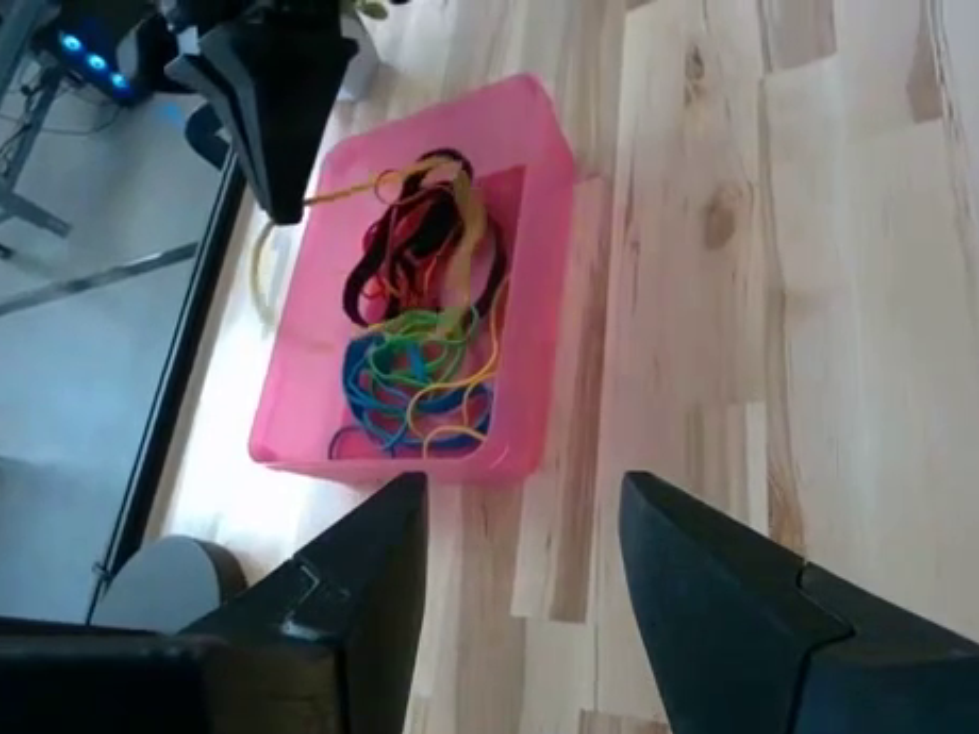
- From the wrist camera's point of view, how high or low is the translucent pink bin at pixel <496, 124> relative to the gripper's aim in millimeters? Count down as positive.
= -65
